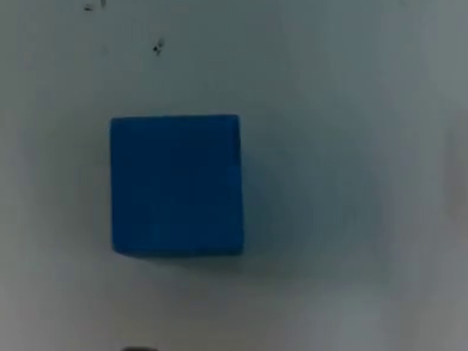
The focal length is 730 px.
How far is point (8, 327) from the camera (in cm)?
31.7
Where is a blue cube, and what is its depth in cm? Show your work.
Position in the image: (177, 170)
Edges: (112, 188), (241, 184)
Apparent size = sqrt((241 - 112)^2 + (188 - 184)^2) = 129 px
True size: about 4.8 cm
Depth = focal length * true size / apparent size = 730 * 4.8 / 129 = 27.2 cm
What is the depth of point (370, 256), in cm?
30.7
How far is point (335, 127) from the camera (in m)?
0.317
